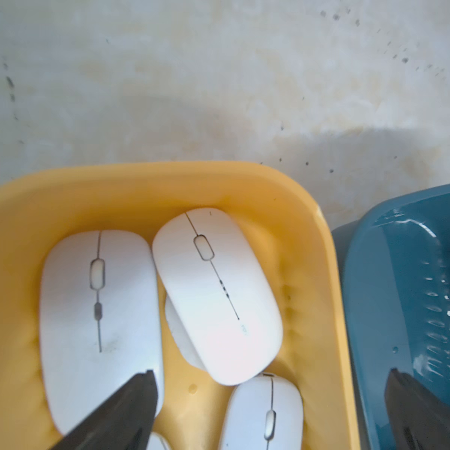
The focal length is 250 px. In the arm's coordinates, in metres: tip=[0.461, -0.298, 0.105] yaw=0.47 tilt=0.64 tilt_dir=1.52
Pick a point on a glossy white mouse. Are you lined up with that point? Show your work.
Glossy white mouse: pixel (264, 414)
Spot straight below the gripper: (233, 339)
Error right in the picture ≈ 0.022 m
Error up in the picture ≈ -0.048 m
Picture right, in the arm's axes = (cos(yaw), sin(yaw)) = (cos(0.47), sin(0.47)) = (0.892, 0.453)
Picture up, in the arm's axes = (-sin(yaw), cos(yaw)) = (-0.453, 0.892)
Move = error right · picture right + error up · picture up = 0.022 · (0.892, 0.453) + (-0.048) · (-0.453, 0.892) = (0.041, -0.033) m
Goal = tip + move = (0.461, -0.298) + (0.041, -0.033) = (0.502, -0.331) m
Length of the move = √(0.041² + (-0.033)²) = 0.053 m
Lined up (within 0.02 m)? 0.053 ≥ 0.02, so no
